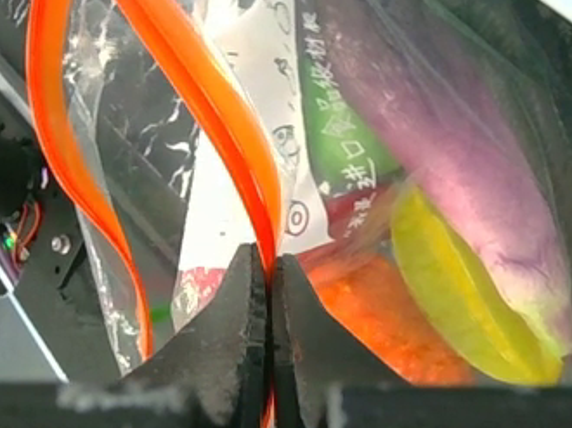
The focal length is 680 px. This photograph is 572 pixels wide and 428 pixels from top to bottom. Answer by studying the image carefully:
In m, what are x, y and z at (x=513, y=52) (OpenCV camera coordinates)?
(0.095, -0.067, 0.280)

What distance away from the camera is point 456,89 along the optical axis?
0.24 metres

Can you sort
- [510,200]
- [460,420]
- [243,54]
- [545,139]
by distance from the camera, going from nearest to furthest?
[460,420], [243,54], [510,200], [545,139]

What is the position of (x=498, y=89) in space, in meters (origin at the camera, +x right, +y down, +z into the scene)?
(0.080, -0.047, 0.256)

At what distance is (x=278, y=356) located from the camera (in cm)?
9.1

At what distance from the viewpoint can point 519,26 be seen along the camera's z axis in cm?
28.7

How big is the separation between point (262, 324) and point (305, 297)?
1.4cm

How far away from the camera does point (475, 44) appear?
257mm

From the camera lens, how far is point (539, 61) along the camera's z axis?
285 millimetres

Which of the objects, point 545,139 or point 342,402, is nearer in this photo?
point 342,402

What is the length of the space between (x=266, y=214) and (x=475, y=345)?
0.14m

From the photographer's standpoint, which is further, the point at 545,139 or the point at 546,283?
the point at 545,139

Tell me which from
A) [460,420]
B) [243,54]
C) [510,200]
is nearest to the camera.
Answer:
[460,420]

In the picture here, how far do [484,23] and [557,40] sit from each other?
0.110 feet

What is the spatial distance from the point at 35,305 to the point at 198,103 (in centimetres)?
43.4

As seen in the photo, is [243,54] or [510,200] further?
[510,200]

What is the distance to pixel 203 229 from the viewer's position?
157 millimetres

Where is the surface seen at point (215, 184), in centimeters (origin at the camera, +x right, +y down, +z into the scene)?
(-1.6, -0.7, 15.3)

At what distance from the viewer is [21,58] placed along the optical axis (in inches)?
22.50

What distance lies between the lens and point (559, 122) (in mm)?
280

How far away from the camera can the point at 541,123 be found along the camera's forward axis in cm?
27.2
